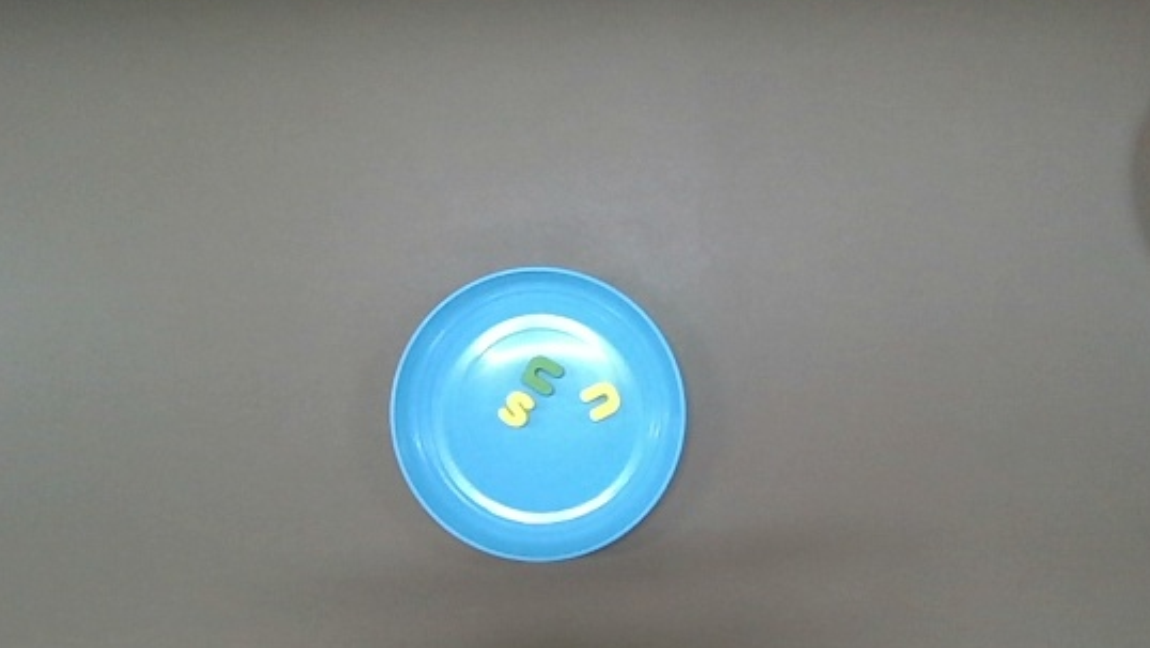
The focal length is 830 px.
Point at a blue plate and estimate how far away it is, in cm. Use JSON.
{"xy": [539, 388], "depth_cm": 56.9}
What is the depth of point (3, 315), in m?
0.576
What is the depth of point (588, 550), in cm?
55.5
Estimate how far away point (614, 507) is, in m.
0.564
